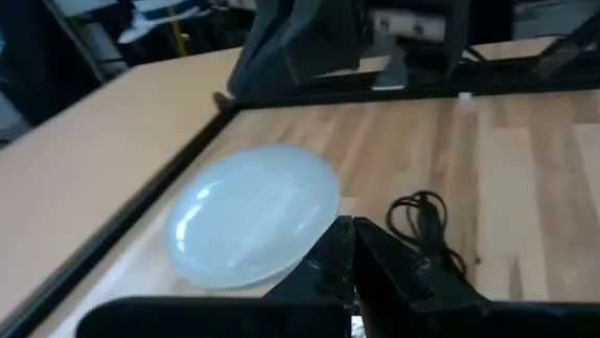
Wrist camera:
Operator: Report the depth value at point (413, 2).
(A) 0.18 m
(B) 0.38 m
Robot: (A) 0.18 m
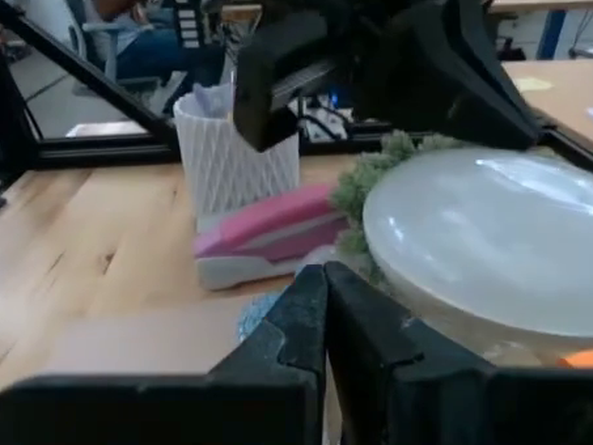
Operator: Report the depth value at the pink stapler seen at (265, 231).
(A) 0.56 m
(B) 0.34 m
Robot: (B) 0.34 m
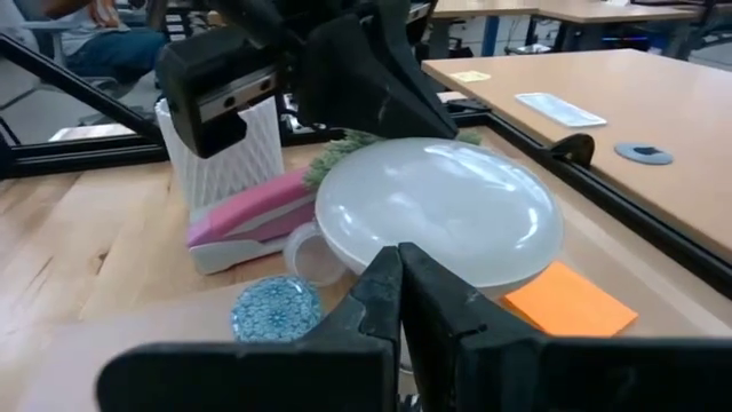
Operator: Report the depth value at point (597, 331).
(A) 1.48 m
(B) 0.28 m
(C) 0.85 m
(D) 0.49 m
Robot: (B) 0.28 m
